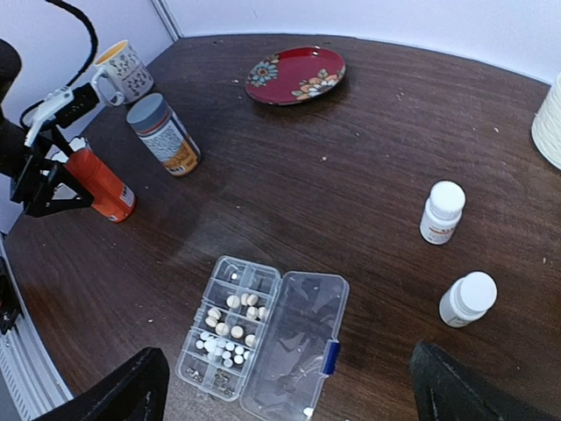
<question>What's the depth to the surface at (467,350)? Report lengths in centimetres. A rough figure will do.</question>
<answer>I'd estimate 20 centimetres.</answer>
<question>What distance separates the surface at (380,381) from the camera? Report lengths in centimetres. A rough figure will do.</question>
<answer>I'd say 20 centimetres.</answer>
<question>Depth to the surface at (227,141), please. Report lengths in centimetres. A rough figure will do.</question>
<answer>40 centimetres from the camera.</answer>
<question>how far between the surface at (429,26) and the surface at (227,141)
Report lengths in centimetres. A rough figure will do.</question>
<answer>About 39 centimetres apart.</answer>
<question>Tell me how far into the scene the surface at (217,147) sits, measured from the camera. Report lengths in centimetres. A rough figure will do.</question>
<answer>Depth: 40 centimetres.</answer>
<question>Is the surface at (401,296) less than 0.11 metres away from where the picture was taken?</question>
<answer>Nope.</answer>
